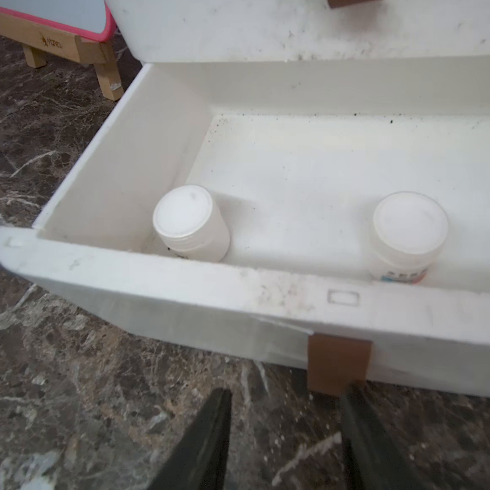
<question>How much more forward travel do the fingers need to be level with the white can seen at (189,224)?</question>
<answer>about 6.9 centimetres</answer>
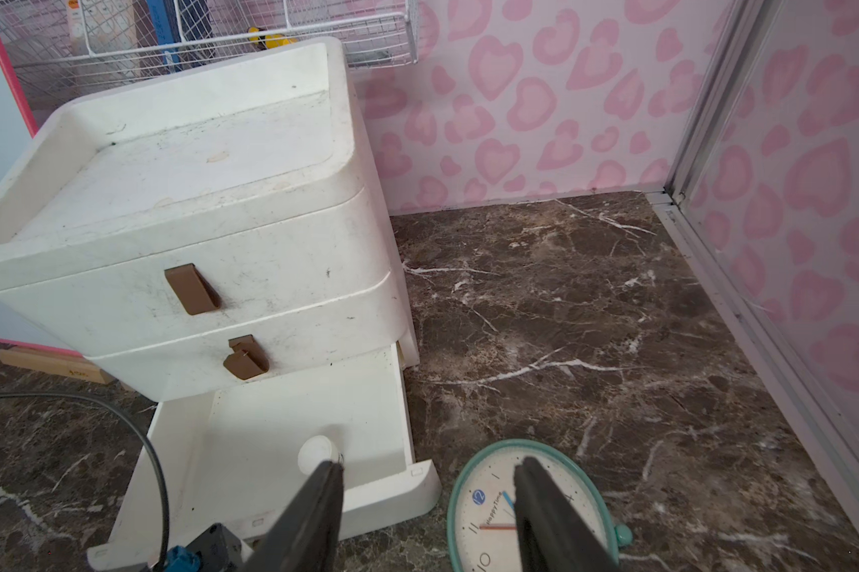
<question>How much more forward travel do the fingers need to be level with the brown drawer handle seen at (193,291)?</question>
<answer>about 14.3 centimetres</answer>
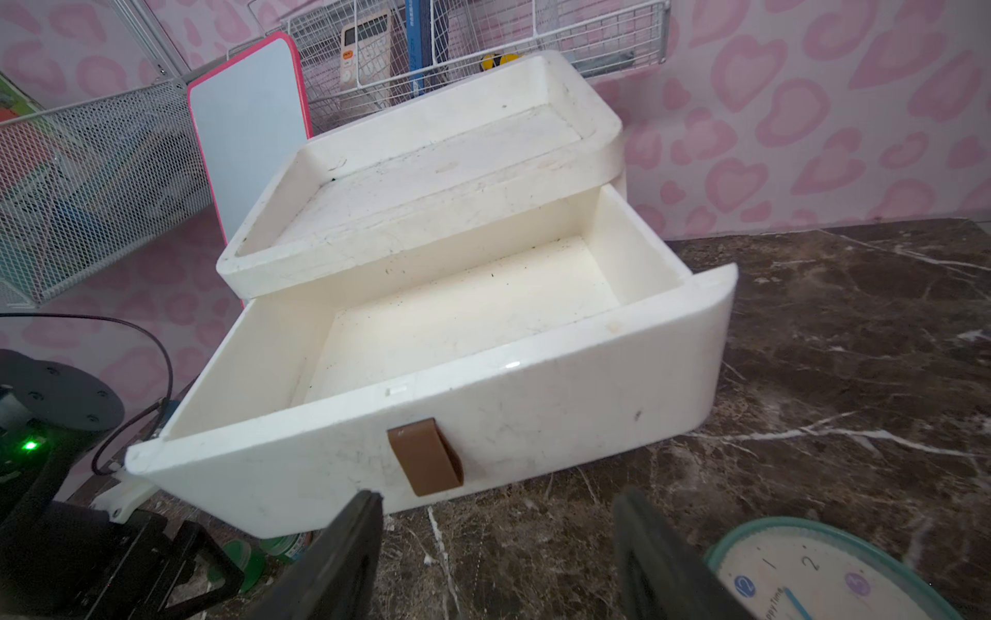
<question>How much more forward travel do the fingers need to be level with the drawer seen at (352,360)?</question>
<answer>about 15.4 centimetres</answer>
